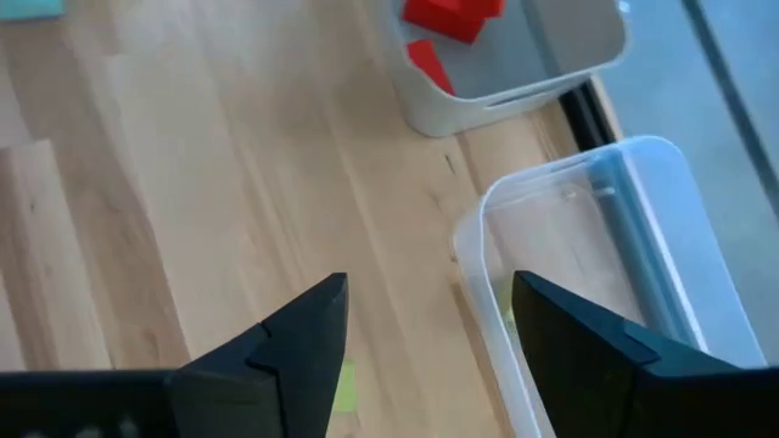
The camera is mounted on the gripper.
If a wipe transition reveals the image starting from the right edge, is the gripper revealed after or before the yellow-green block at (345,405)? Answer: Before
A caption banner slides in from one edge of the photo. From which edge, top or bottom, must it come to cover the yellow-green block at (345,405) before the red block at (420,49)? Answer: Bottom
Suppose the arm on whichever side of the frame is closer handles the white bin at (555,38). Is that the left-side arm? Answer: No
If the gripper moved right, as seen from its wrist camera, would that carry it toward the yellow-green block at (345,405)? Answer: No
